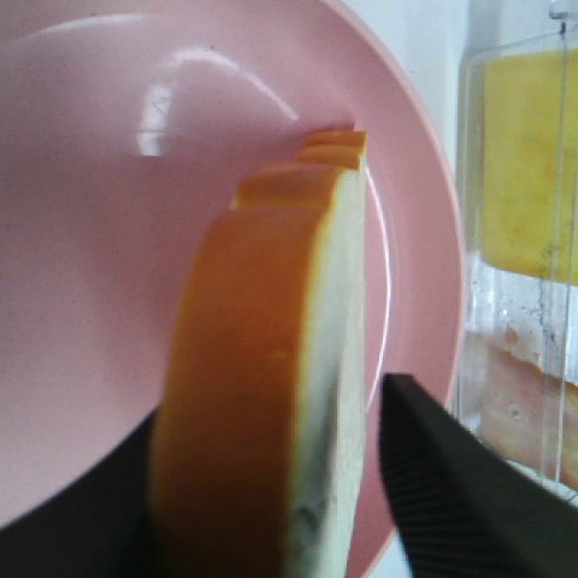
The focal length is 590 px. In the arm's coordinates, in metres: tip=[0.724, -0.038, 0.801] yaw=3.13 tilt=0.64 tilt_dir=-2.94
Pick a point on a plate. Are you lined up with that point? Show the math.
Plate: at (87, 131)
Where the gripper would land if it went straight down: (162, 333)
Offset right in the picture ~ -0.018 m
Offset up in the picture ~ 0.055 m
Picture right, in the arm's axes = (cos(yaw), sin(yaw)) = (cos(3.13), sin(3.13)) = (-1.000, 0.012)
Picture up, in the arm's axes = (-sin(yaw), cos(yaw)) = (-0.012, -1.000)
Move = offset right * picture right + offset up * picture up = -0.018 * (-1.000, 0.012) + 0.055 * (-0.012, -1.000) = (0.017, -0.055) m
New position = tip + move = (0.724, -0.038) + (0.017, -0.055) = (0.741, -0.093) m
Distance to move = sqrt(0.017**2 + (-0.055)**2) = 0.058 m
Lined up (within 0.02 m)? 0.058 >= 0.02, so no
